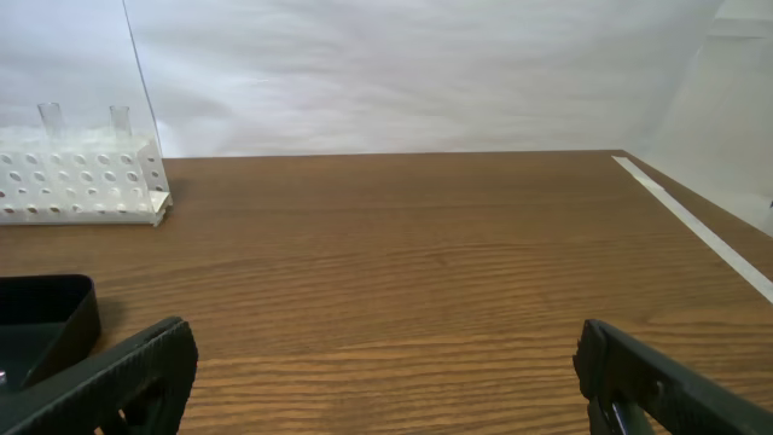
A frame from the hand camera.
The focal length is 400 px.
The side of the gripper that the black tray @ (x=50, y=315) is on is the left.
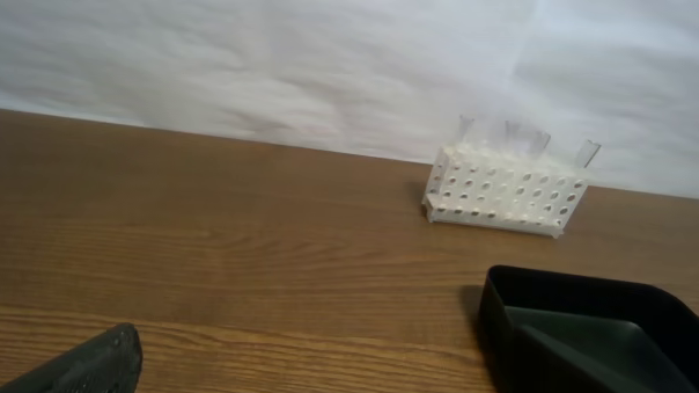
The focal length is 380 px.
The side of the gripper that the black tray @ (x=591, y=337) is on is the right.
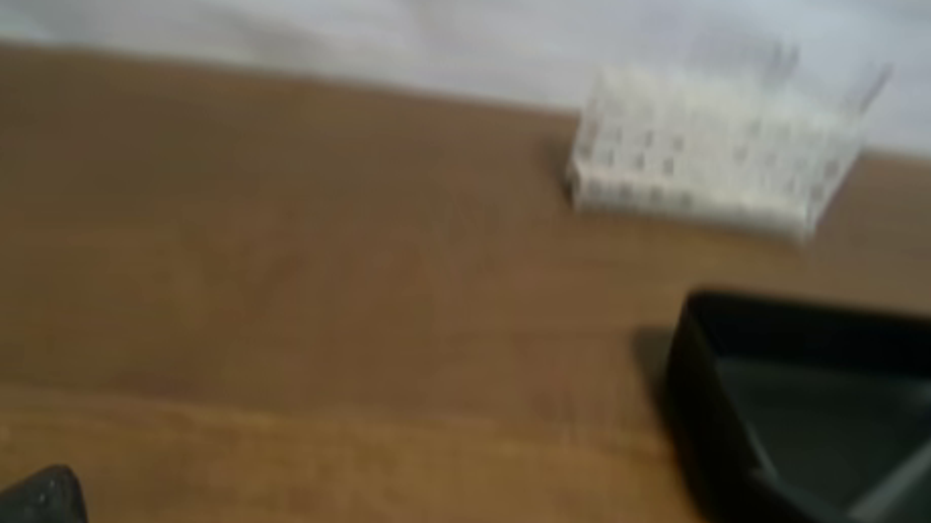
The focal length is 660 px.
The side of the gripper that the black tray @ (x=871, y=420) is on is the right.
